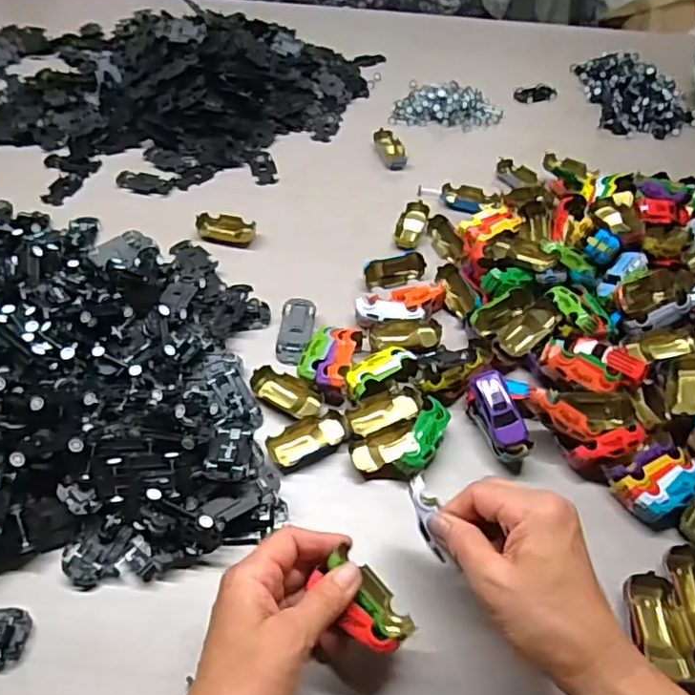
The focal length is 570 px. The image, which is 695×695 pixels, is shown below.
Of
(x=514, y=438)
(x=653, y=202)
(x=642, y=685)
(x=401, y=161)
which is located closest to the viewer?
(x=642, y=685)

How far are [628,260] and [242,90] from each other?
48.6cm

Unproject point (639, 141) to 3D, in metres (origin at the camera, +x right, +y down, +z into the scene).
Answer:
(0.393, -0.277, 0.772)

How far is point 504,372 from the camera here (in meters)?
0.521

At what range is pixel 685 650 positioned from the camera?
0.354 m

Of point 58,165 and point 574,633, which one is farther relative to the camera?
point 58,165

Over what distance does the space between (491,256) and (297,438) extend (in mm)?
265

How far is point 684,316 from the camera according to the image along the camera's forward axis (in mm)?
531

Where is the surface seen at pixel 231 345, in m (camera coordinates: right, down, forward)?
(-0.105, -0.002, 0.516)

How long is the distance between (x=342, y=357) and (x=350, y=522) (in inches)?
5.20

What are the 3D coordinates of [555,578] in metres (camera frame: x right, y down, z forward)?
(0.103, 0.114, 0.287)

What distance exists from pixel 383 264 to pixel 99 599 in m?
0.380

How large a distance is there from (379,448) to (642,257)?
0.325 metres

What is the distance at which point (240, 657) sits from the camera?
0.931ft

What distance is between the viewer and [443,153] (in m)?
0.724

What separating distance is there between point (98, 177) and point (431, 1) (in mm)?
1712

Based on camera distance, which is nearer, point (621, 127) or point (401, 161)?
point (401, 161)

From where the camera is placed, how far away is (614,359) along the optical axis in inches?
19.30

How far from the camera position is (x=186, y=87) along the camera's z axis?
0.695 meters

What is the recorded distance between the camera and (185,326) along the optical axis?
0.504 metres

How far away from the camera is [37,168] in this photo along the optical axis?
0.659 m

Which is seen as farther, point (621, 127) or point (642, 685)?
point (621, 127)

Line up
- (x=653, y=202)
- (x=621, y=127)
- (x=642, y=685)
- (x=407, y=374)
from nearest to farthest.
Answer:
(x=642, y=685) → (x=407, y=374) → (x=653, y=202) → (x=621, y=127)
